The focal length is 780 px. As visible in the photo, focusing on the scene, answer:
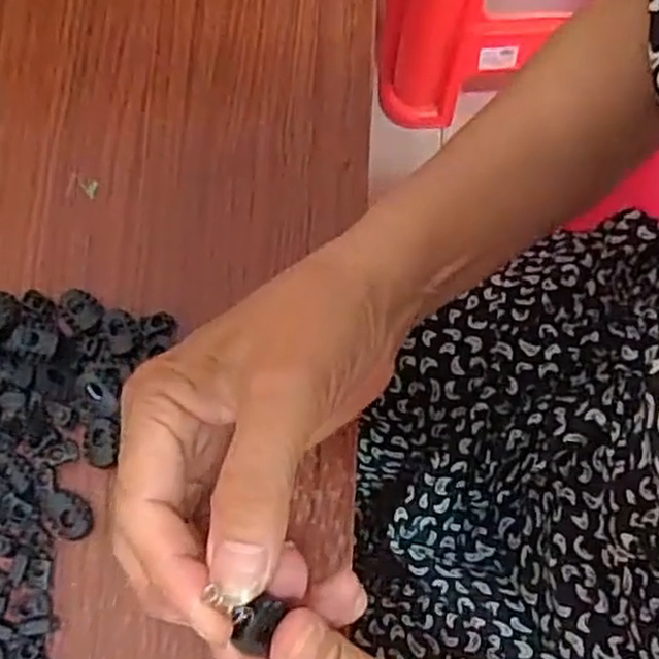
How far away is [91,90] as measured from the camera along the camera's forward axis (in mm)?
410

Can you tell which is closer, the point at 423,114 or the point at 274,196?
the point at 274,196

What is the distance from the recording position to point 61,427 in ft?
1.138

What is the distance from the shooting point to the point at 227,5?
0.422m

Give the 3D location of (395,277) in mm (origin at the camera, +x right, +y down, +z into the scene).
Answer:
(22, -16, 261)

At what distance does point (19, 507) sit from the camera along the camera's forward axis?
0.332m

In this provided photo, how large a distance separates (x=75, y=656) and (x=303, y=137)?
0.266m

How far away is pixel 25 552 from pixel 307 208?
0.206 m

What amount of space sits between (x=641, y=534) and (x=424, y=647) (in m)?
0.142

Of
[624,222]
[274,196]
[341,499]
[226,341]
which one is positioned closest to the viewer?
[226,341]

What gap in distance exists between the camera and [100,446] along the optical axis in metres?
0.344

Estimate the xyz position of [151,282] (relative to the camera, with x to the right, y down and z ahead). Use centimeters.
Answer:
(-8.5, -2.2, 37.5)

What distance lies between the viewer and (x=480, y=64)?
0.893 meters

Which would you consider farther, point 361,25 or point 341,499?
point 361,25

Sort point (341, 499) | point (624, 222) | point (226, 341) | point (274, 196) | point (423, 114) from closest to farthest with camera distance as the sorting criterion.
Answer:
point (226, 341), point (341, 499), point (274, 196), point (624, 222), point (423, 114)

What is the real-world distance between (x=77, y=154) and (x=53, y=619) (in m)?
0.223

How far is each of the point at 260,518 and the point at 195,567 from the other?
23 mm

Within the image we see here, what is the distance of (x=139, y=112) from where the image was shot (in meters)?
0.405

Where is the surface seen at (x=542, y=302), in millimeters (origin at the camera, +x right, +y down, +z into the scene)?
(125, -15, 463)

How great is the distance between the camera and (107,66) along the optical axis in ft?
1.355

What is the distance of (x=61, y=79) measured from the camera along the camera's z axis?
414mm

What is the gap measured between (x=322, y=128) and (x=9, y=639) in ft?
0.911

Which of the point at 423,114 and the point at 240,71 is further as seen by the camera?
the point at 423,114
